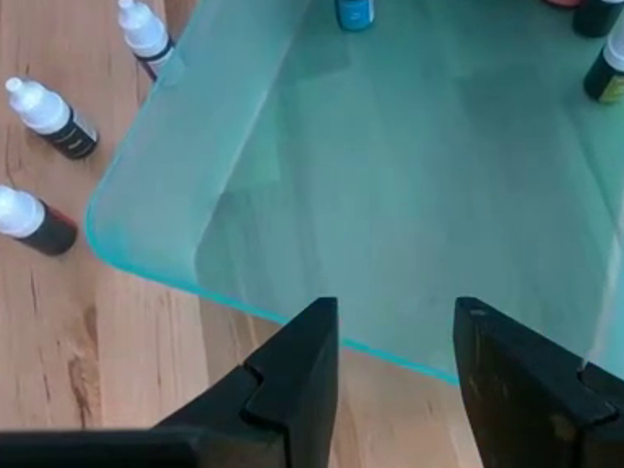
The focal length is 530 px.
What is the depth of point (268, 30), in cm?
25.3
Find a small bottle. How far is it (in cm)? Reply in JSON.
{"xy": [47, 114], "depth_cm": 22.0}
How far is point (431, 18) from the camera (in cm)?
26.4
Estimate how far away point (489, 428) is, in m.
0.085
